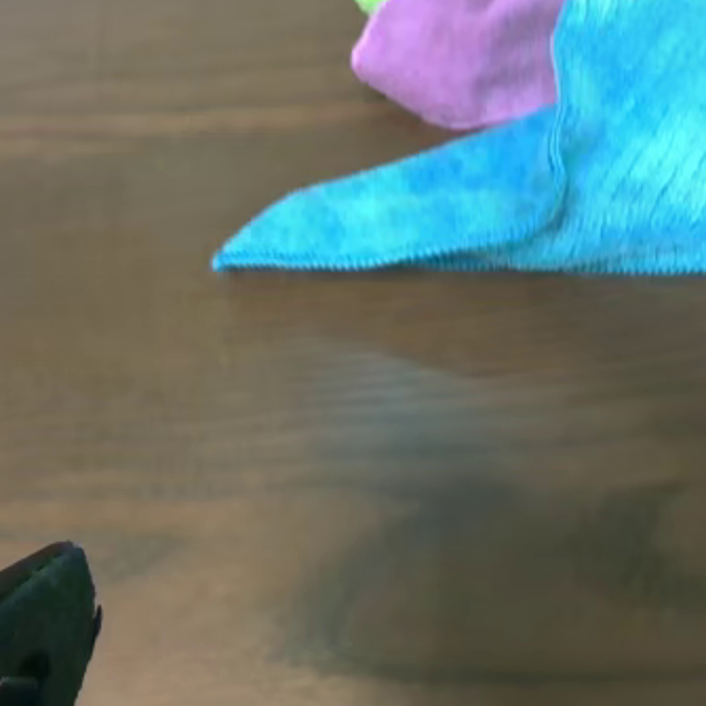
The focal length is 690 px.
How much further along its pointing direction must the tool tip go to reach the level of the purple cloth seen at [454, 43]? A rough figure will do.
24 centimetres

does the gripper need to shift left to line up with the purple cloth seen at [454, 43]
no

